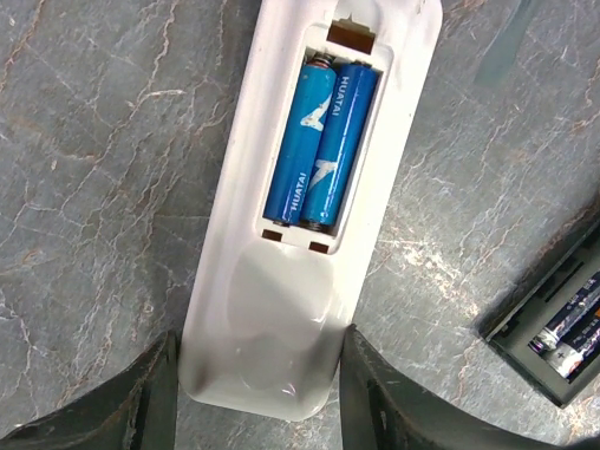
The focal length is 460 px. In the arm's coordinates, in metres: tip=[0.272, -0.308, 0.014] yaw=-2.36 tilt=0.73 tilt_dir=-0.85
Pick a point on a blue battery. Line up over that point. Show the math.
Blue battery: pixel (313, 93)
Going straight down, the gripper lands at: (262, 345)
Offset right in the image ~ 0.013 m
Offset up in the image ~ 0.073 m
Image right, in the arm's axes = (cos(yaw), sin(yaw)) = (cos(-2.36), sin(-2.36)) = (-0.710, -0.704)
Image up, in the arm's axes = (-sin(yaw), cos(yaw)) = (0.704, -0.710)
Move = offset right * image right + offset up * image up = 0.013 * (-0.710, -0.704) + 0.073 * (0.704, -0.710) = (0.042, -0.061) m
Goal = tip + move = (0.272, -0.308) + (0.042, -0.061) = (0.314, -0.369) m
Distance to move = sqrt(0.042**2 + (-0.061)**2) = 0.074 m
Lined up before the move (within 0.02 m)? 0.074 >= 0.02, so no
